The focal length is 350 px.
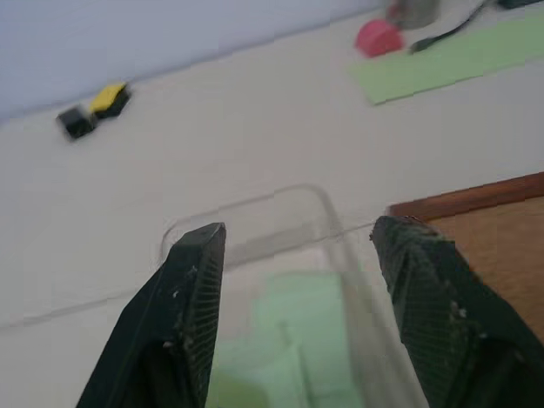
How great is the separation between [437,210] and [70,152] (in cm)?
40.7

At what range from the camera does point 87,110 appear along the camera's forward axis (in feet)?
1.623

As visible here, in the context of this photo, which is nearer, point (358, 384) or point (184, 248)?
point (184, 248)

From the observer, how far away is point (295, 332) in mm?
188

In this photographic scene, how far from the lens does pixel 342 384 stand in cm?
16.8

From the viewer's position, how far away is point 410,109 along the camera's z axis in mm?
324

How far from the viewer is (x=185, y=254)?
0.075 m

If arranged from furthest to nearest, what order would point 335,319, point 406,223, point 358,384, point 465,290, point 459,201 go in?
1. point 459,201
2. point 335,319
3. point 358,384
4. point 406,223
5. point 465,290

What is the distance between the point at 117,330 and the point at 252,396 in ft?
0.432

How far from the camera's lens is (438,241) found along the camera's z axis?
76 mm

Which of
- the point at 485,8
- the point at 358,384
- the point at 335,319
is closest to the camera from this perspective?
the point at 358,384

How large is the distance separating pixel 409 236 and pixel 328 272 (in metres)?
0.138

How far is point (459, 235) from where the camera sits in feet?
0.686

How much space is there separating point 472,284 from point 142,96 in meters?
0.498

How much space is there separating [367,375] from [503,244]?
11.1cm

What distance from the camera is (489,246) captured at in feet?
0.655

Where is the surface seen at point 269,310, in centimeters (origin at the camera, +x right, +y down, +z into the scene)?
(-0.1, 6.2, 20.1)

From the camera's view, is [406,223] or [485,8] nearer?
[406,223]

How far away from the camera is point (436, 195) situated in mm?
231

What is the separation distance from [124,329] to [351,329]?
0.149m

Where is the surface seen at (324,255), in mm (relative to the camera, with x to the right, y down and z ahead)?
(34, 34, 224)

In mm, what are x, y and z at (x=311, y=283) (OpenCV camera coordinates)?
(24, 48, 210)

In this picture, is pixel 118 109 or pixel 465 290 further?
pixel 118 109
